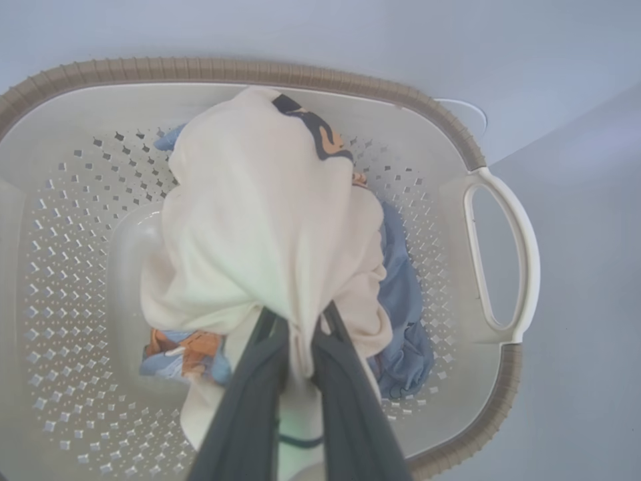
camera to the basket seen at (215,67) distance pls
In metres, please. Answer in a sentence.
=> It's 0.197 metres away.
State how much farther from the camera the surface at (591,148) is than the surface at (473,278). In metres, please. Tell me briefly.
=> 0.272 metres, approximately.
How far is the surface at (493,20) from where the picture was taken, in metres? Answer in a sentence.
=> I'd estimate 0.182 metres.
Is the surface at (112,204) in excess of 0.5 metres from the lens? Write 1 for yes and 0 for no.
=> 0
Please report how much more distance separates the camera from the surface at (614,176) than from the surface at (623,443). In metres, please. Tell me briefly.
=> By about 0.105 metres.
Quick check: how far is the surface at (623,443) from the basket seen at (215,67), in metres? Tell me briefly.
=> Best guess: 0.602 metres.
